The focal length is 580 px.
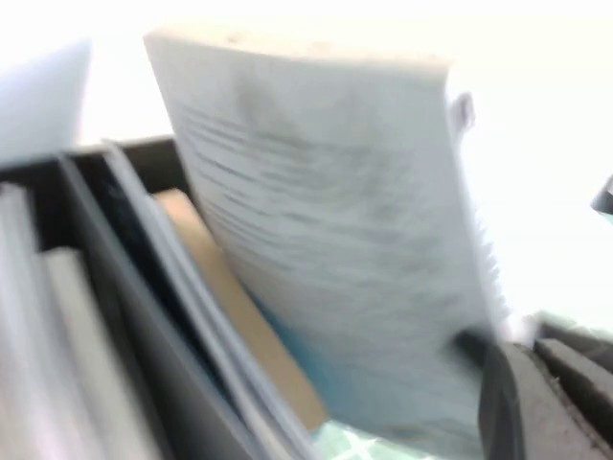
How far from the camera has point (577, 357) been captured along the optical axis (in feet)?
0.341

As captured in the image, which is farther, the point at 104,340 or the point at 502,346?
the point at 104,340

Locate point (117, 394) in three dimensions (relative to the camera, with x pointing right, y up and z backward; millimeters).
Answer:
(-79, -66, -244)

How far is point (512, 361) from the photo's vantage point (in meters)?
0.102

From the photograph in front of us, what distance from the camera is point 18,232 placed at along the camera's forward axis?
299 mm

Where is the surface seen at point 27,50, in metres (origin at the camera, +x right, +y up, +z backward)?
(-0.141, 0.093, -0.296)

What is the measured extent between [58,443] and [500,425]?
0.606 feet

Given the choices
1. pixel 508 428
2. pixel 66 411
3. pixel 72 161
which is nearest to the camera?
pixel 508 428

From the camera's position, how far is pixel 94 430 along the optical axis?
0.231 metres

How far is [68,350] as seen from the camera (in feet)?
0.835

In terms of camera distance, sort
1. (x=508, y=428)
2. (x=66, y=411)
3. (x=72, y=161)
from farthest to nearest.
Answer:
(x=72, y=161)
(x=66, y=411)
(x=508, y=428)

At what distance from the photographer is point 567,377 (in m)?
0.098

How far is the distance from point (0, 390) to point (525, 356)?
21.7 centimetres

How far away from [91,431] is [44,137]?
0.173m

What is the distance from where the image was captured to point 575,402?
0.094 m

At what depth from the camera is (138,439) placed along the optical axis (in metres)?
0.232

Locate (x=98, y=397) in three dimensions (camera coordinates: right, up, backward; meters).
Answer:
(-0.086, -0.066, -0.241)

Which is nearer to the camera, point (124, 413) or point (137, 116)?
point (124, 413)

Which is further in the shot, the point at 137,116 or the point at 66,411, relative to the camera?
the point at 137,116

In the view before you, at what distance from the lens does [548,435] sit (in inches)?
3.10

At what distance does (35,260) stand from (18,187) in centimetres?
6.2

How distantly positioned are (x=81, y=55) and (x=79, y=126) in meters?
0.042

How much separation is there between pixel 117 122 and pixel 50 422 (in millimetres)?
183
